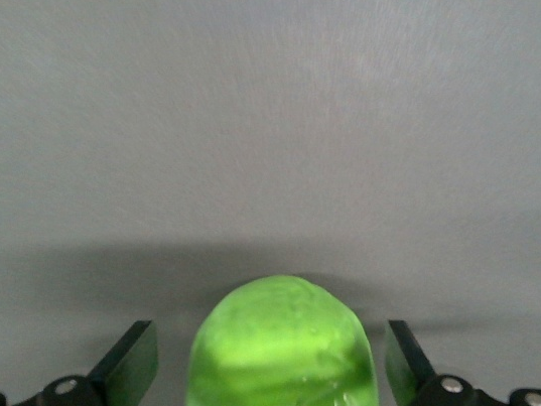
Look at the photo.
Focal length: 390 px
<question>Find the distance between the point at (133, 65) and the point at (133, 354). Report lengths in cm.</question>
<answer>approx. 12.5 centimetres</answer>
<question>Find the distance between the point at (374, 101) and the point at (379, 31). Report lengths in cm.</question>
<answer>approx. 3.2 centimetres</answer>
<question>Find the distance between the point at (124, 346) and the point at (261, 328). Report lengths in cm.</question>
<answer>approx. 4.6 centimetres</answer>
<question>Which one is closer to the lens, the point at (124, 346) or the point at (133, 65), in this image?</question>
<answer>the point at (124, 346)</answer>
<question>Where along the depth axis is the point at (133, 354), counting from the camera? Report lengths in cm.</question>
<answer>approx. 13.4 centimetres</answer>
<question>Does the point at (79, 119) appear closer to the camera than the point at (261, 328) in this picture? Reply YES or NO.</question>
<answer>NO</answer>
